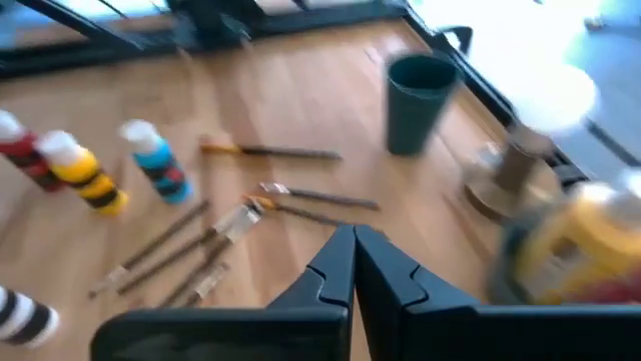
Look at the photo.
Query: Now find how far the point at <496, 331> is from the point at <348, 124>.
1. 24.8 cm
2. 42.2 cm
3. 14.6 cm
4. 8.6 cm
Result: 2.
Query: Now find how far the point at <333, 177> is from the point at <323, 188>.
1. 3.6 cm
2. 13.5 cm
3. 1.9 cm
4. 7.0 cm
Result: 3.
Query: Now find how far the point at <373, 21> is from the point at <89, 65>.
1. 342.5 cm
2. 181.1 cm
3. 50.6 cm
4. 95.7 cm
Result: 3.
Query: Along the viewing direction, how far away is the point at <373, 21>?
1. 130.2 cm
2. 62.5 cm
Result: 2.
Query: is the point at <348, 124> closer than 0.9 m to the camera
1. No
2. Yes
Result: 2.
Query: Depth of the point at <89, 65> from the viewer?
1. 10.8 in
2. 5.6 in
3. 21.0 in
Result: 3.
